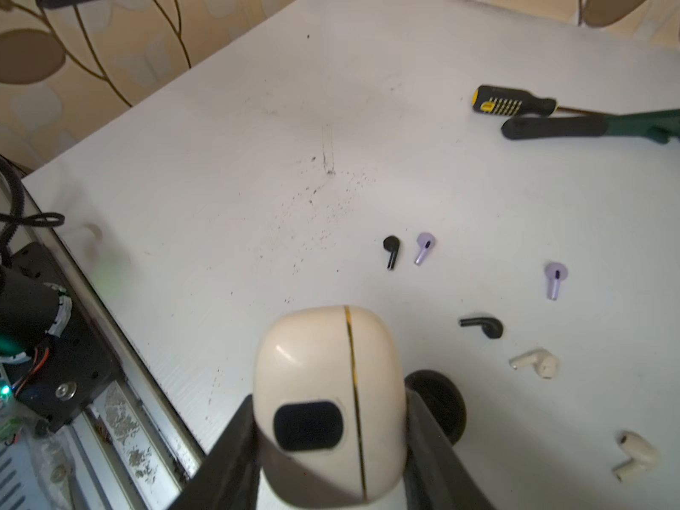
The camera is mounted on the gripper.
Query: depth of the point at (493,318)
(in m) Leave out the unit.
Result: 0.244
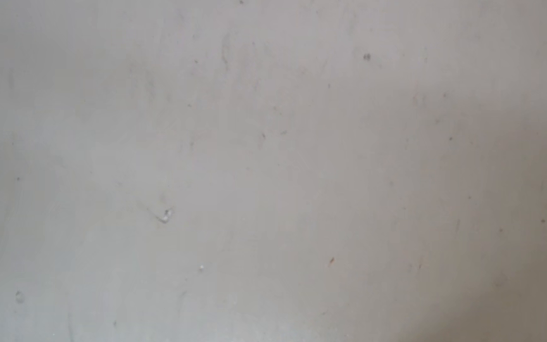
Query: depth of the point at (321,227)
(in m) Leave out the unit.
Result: 0.116
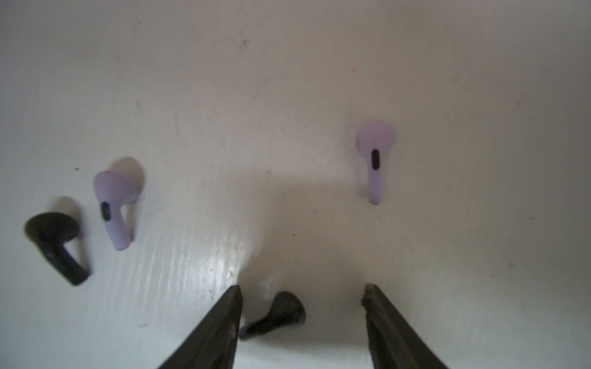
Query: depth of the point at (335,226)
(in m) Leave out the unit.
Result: 0.097
